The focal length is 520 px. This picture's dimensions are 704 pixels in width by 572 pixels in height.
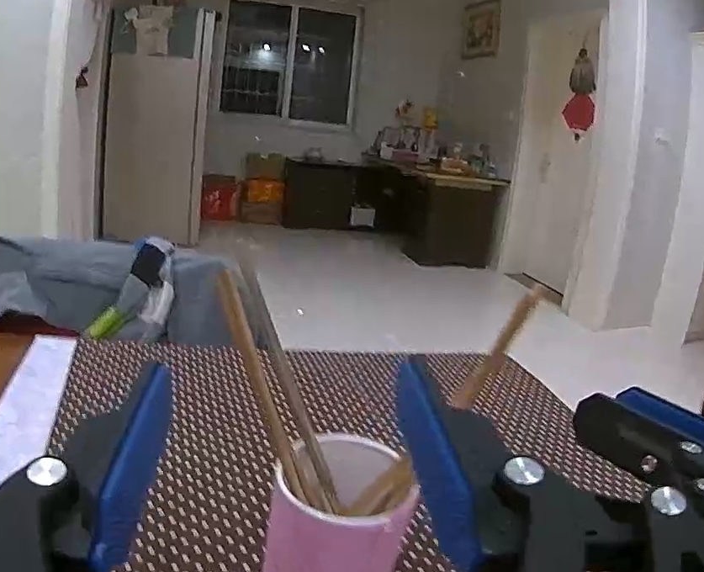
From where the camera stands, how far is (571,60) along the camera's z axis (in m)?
3.298

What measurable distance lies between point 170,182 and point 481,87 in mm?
2710

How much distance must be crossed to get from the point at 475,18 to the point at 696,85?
2.234 meters

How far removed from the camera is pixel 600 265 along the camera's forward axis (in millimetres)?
2954

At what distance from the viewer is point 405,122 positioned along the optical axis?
4898 mm

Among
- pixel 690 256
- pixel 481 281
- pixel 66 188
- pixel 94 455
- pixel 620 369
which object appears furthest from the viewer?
pixel 481 281

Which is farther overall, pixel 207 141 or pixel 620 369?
pixel 207 141

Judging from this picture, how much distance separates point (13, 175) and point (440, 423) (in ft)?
7.479

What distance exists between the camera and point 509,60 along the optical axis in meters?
3.775

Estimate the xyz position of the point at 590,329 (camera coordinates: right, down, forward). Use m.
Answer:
(1.493, 0.291, 2.985)

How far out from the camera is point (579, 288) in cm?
312.6

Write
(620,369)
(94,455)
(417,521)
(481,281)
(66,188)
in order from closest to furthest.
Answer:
(94,455) → (417,521) → (66,188) → (620,369) → (481,281)

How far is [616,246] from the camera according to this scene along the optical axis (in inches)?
111.70

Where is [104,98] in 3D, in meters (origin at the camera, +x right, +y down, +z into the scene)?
(-1.681, -1.279, 3.086)

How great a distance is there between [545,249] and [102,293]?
3519 mm

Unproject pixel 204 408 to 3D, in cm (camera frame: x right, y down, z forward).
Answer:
(-14.7, 12.7, 50.3)

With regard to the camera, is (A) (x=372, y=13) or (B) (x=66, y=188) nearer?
(B) (x=66, y=188)

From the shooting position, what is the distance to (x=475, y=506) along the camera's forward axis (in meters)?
0.080

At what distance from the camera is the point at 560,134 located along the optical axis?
11.436ft

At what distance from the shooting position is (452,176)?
12.357 ft

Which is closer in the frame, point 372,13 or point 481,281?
point 481,281

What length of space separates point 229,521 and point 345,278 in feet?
9.850

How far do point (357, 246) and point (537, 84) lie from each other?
76.55 inches
